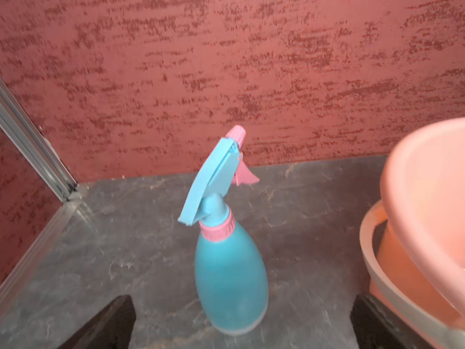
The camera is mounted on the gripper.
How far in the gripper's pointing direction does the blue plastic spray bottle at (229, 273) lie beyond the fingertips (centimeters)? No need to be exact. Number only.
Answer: 9
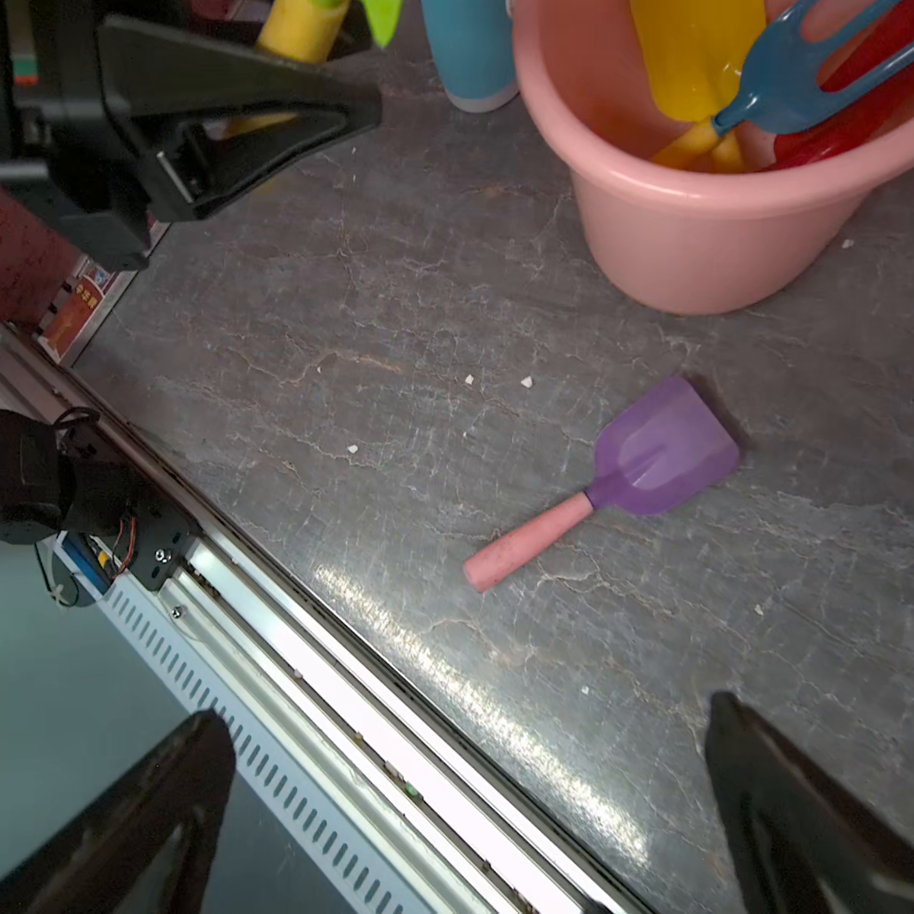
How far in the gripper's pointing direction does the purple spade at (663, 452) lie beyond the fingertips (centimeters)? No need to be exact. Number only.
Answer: 26
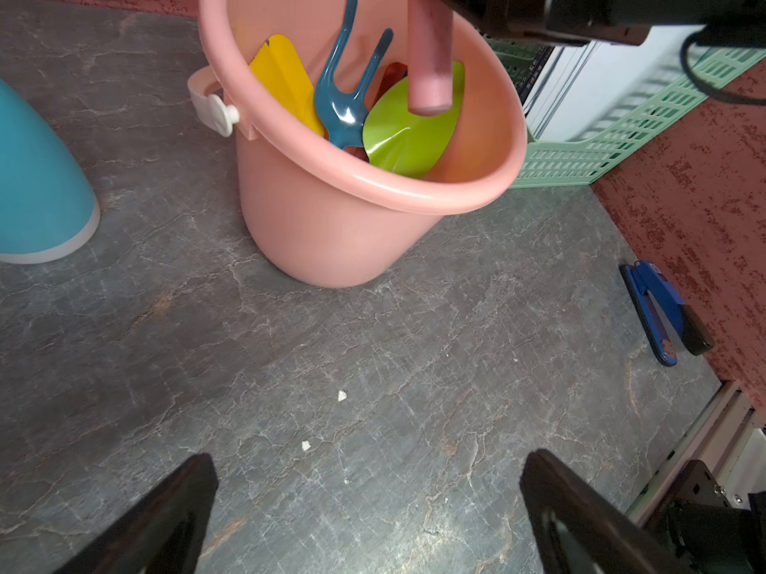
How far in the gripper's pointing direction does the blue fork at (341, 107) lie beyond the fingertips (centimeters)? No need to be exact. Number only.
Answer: 26
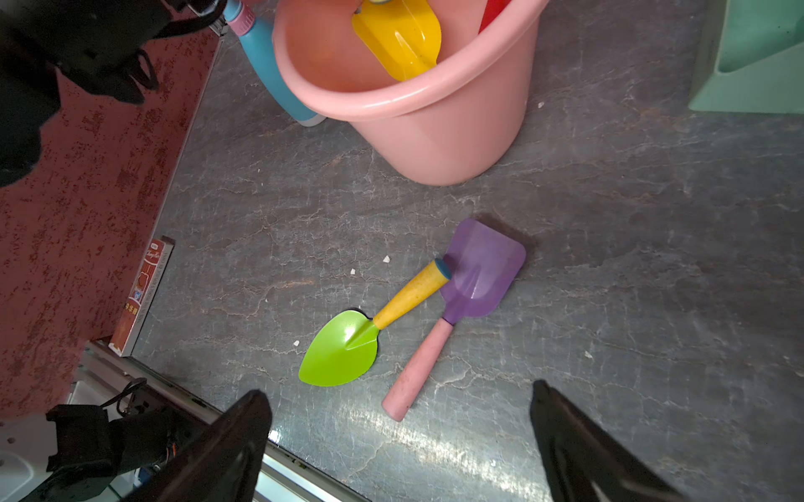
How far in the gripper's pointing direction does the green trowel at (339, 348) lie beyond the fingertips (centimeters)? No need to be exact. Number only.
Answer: 19
